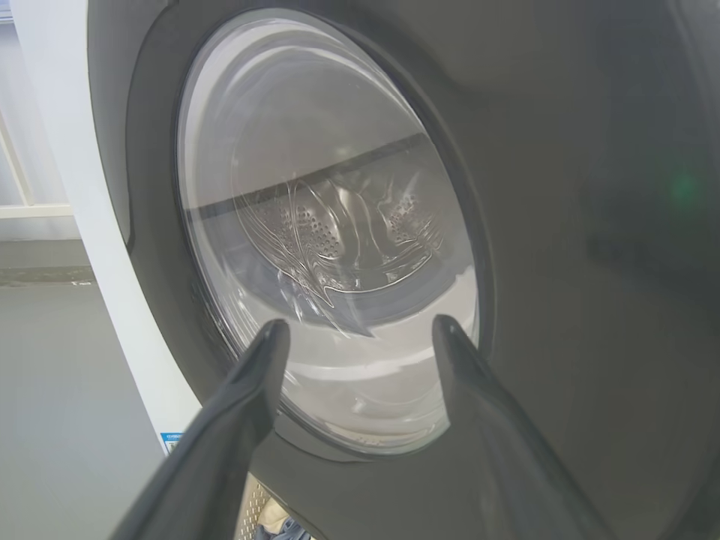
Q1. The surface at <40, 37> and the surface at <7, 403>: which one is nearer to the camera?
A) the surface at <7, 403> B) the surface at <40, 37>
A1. B)

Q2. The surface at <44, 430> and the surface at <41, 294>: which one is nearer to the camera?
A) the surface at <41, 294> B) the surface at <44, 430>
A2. B)

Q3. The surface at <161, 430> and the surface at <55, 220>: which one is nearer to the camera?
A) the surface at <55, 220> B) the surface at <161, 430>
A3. B)

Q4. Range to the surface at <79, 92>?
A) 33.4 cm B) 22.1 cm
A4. A)

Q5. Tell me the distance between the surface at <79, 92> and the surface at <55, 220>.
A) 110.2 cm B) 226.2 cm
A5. A)

